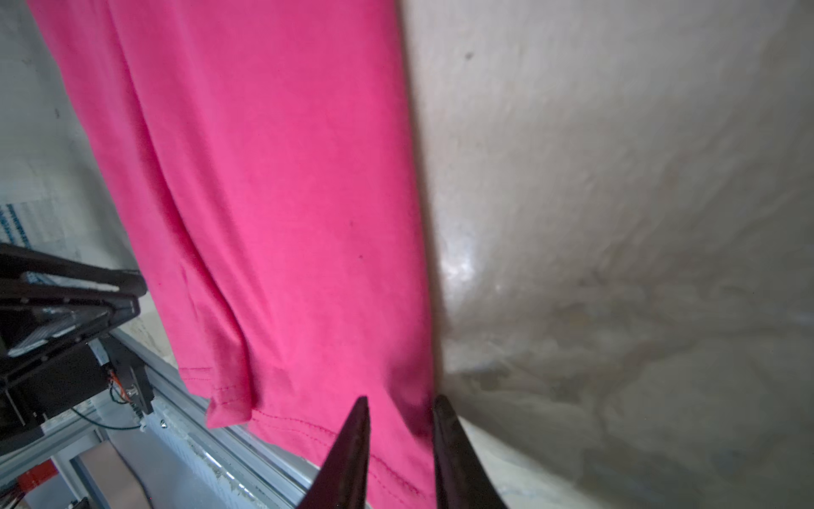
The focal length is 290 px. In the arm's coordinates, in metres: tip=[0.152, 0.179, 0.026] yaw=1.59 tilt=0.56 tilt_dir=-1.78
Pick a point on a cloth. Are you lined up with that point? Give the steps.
Cloth: at (241, 104)
Where the gripper would land: (410, 398)
Gap right in the picture ~ -0.060 m
Gap up in the picture ~ 0.090 m
Picture right, in the arm's axes = (cos(yaw), sin(yaw)) = (cos(1.59), sin(1.59)) = (-0.019, 1.000)
Picture up, in the arm's axes = (-sin(yaw), cos(yaw)) = (-1.000, -0.019)
Move = gap right * picture right + gap up * picture up = -0.060 * (-0.019, 1.000) + 0.090 * (-1.000, -0.019) = (-0.089, -0.062) m
Goal = tip + move = (0.152, 0.179) + (-0.089, -0.062) = (0.063, 0.117) m
Length of the move = sqrt((-0.089)**2 + (-0.062)**2) = 0.108 m
Lined up (within 0.02 m)? 0.108 >= 0.02, so no
